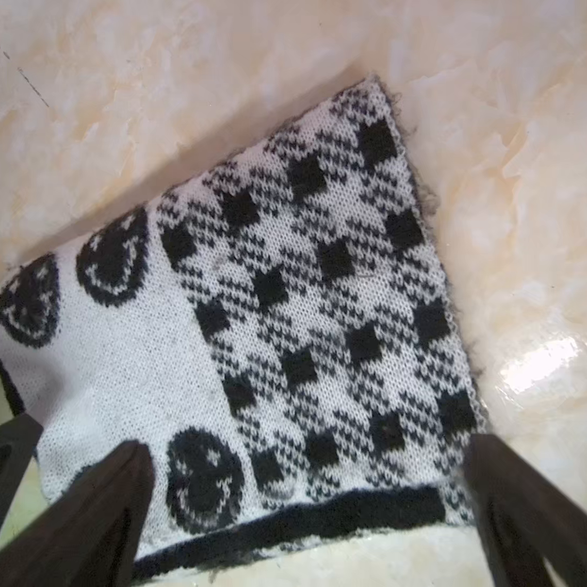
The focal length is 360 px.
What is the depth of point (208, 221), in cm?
20.3
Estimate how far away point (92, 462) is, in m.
0.25
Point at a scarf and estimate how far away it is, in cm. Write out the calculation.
Position in the image: (233, 308)
Endpoints: (177, 185), (297, 550)
Size in the image = sqrt((297 - 177)^2 + (550 - 185)^2) = 384 px
Physical size ≈ 22.1 cm
Distance from the camera = focal length * physical size / size in the image = 360 * 22.1 / 384 = 20.7 cm
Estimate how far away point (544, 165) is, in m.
0.20
